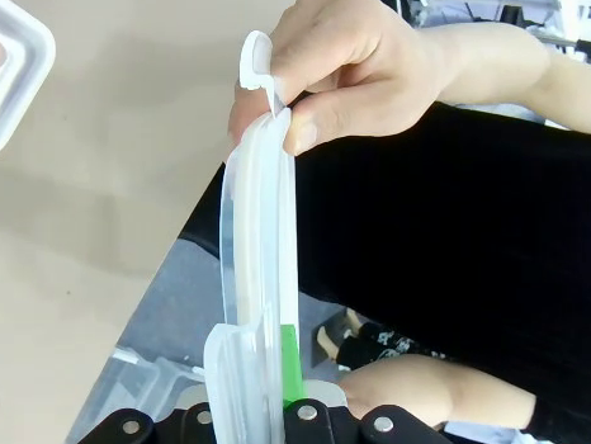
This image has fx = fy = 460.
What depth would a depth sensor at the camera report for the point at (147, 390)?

1.67m

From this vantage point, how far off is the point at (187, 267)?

1.73m

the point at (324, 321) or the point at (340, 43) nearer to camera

The point at (340, 43)

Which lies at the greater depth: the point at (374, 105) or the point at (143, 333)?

The point at (143, 333)

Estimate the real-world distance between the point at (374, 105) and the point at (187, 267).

1.60m

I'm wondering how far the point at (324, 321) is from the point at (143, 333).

1.11m

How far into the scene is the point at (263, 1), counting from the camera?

0.57m

